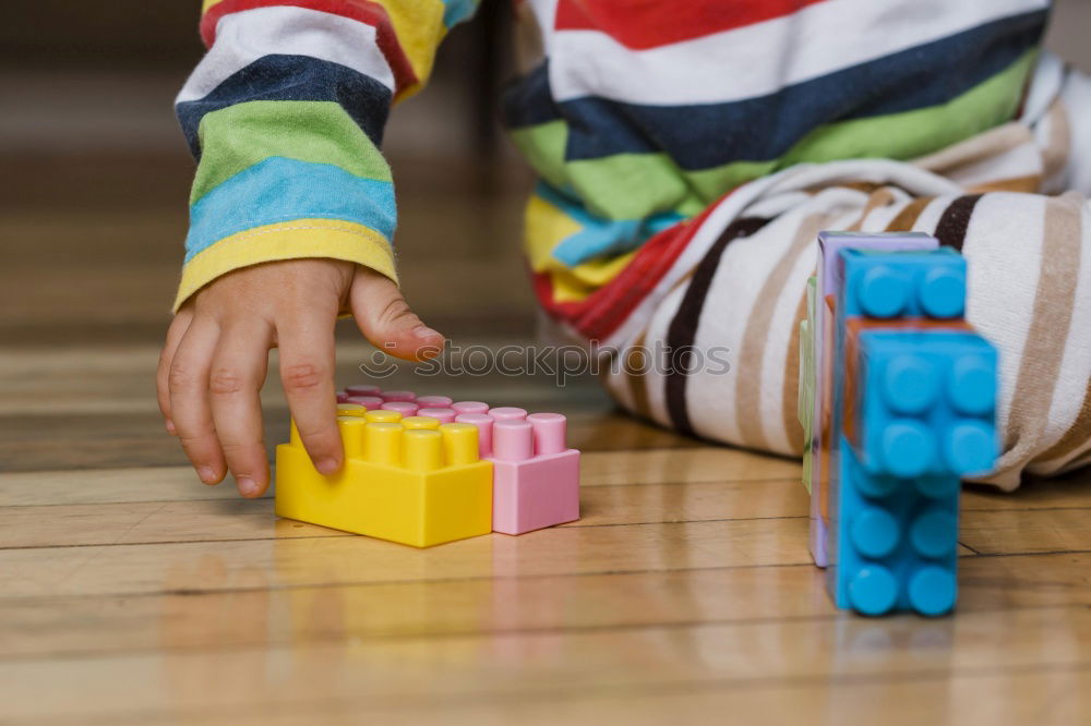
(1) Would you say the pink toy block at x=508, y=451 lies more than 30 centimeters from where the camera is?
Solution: Yes.
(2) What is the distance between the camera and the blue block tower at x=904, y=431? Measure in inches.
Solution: 16.9
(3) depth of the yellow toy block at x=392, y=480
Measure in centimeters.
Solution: 52.5
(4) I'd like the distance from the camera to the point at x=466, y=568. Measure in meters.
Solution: 0.509
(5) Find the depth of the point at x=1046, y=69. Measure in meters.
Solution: 0.734
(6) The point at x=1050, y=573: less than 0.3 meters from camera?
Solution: No.
